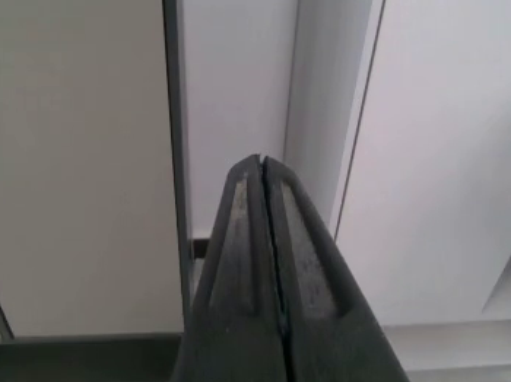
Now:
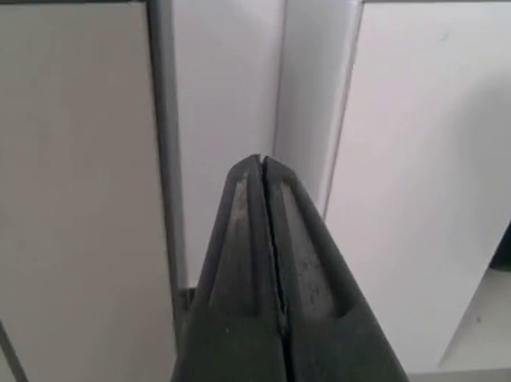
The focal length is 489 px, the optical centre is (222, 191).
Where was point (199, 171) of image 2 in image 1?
[207, 93]
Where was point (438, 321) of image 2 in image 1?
[486, 254]
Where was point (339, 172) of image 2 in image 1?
[386, 35]
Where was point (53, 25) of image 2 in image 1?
out of view
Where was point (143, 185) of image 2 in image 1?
[144, 50]
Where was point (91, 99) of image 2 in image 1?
out of view
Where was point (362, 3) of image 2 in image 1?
out of view
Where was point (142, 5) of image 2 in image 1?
out of view
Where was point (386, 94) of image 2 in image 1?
out of view
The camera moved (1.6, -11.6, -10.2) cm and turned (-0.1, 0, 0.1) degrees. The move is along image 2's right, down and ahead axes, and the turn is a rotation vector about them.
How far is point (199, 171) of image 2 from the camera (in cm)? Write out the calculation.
Match in image 1: (207, 93)
Lens distortion: small
Without the rotation = (207, 93) rotated by (0.1, 0, -0.1) degrees = (207, 92)
Disparity in y = 92 - 171 = -79 px
Pixels from centre = 92 - 191 = -99 px
Depth = (focal length · move down - pixels from centre · move ahead) / disparity = (489 · (-11.6) - (-99) · (-10.2)) / (-79) = (-5672.4 - 1009.8) / (-79) = -6682.2 / (-79) = 84.6 cm
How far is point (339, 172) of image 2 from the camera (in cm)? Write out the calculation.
Match in image 1: (386, 35)
Lens distortion: small
Without the rotation = (386, 35) rotated by (0.1, 0, -0.1) degrees = (386, 34)
Disparity in y = 34 - 172 = -138 px
Pixels from centre = 34 - 191 = -157 px
Depth = (focal length · move down - pixels from centre · move ahead) / disparity = (489 · (-11.6) - (-157) · (-10.2)) / (-138) = (-5672.4 - 1601.4) / (-138) = -7273.8 / (-138) = 52.7 cm
